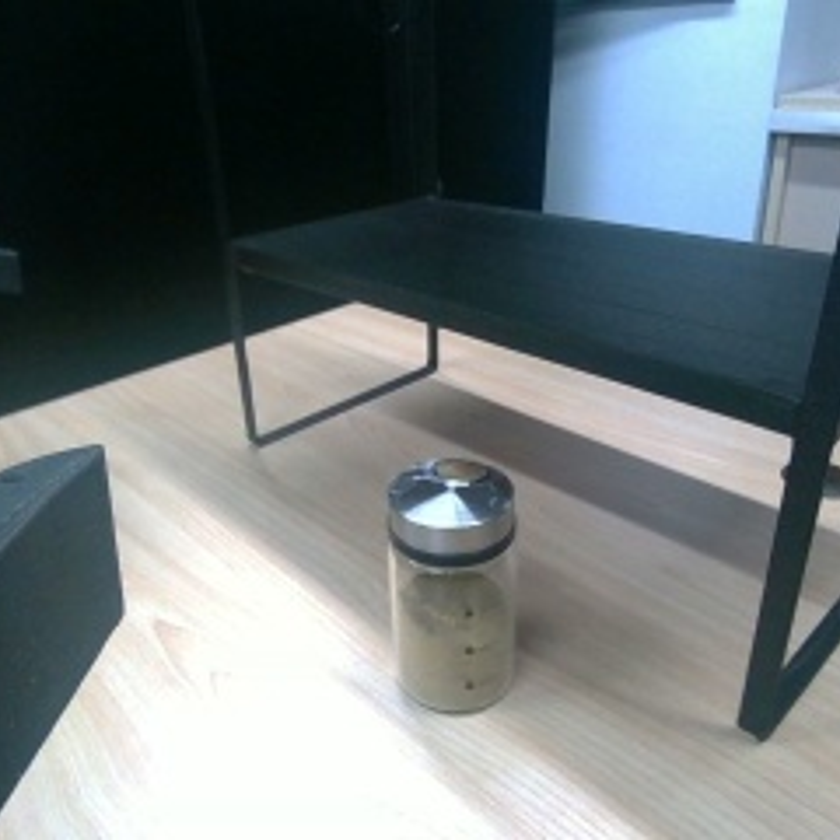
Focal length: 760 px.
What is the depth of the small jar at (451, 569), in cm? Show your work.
Actual size ≈ 14.7 cm
Edge pixels: (451, 460), (451, 712)
Size in the image = 712 - 460 = 252 px
Distance = focal length · actual size / size in the image = 760 · 14.7 / 252 = 44.3 cm
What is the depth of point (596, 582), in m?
0.54
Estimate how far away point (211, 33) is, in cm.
145.6
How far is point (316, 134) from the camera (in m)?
1.67
